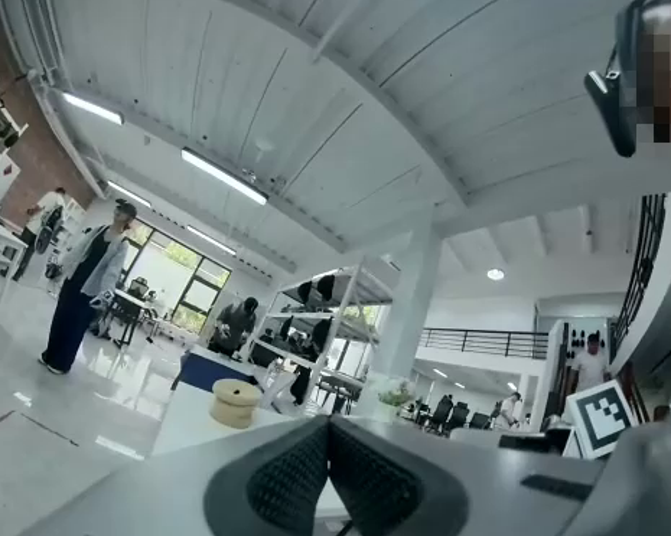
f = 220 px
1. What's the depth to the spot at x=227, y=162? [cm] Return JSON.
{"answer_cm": 265.1}
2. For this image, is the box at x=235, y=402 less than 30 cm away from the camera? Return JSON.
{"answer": false}
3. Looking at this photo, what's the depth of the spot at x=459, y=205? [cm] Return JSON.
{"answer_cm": 183.5}
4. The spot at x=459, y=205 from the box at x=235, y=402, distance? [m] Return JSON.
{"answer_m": 2.154}
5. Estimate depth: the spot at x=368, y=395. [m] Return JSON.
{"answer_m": 1.466}
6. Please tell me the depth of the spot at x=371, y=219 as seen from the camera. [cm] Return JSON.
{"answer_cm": 277.7}
